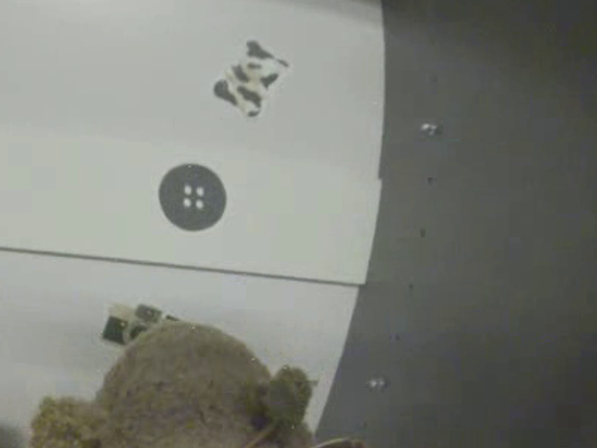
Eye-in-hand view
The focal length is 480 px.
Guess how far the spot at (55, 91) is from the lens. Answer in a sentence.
Measured from the camera, the spot at (55, 91) is 21.7 cm away.
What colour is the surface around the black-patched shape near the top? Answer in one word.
White
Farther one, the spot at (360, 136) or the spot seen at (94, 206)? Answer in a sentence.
As for the spot at (360, 136) and the spot seen at (94, 206), the farther away is the spot at (360, 136).
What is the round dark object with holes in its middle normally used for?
It looks like a button, which is used to fasten clothes.
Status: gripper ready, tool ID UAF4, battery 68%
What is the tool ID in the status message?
UAF4
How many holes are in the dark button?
Four holes
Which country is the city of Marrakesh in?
Morocco
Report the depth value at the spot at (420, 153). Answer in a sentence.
Relative to the camera, the spot at (420, 153) sits at a depth of 26.3 cm.
